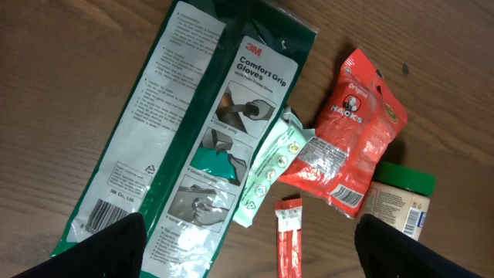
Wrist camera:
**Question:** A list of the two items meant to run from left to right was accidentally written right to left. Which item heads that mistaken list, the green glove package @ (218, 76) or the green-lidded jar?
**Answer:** the green-lidded jar

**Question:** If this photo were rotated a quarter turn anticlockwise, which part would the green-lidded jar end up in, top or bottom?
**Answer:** top

